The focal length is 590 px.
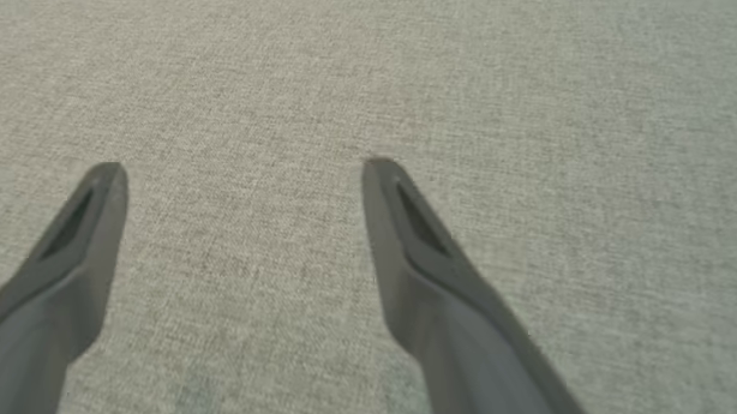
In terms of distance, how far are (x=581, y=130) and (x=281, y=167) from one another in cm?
9.4

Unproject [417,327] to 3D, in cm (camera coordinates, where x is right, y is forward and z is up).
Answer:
(0.6, 9.0, -1.7)

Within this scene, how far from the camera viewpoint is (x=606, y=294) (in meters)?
0.164

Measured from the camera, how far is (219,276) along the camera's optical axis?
0.526ft

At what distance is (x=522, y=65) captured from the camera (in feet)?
0.754

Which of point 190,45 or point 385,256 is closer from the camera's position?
point 385,256

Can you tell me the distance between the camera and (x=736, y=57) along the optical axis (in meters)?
0.238

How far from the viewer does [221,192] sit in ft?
0.590

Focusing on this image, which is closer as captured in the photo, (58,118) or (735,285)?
(735,285)

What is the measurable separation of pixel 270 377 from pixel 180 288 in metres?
0.035

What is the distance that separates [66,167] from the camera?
0.185m

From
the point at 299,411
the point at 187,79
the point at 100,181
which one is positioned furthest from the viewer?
the point at 187,79

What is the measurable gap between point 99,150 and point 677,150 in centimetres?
18.1

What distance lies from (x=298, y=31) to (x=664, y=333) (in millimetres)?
163

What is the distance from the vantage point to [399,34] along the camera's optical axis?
24.5 centimetres

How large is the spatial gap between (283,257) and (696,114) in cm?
13.9

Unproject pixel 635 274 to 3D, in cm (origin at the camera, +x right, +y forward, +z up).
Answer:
(6.4, 16.9, -1.6)

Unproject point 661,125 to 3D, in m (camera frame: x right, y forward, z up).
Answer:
(0.089, 0.208, 0.026)

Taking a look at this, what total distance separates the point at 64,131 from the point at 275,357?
117 mm

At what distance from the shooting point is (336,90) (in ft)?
0.710

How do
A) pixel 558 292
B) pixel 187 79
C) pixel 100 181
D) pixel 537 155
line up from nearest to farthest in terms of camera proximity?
pixel 100 181 < pixel 558 292 < pixel 537 155 < pixel 187 79

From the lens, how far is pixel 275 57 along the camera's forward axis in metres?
0.231

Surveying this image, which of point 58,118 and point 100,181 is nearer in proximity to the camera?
point 100,181
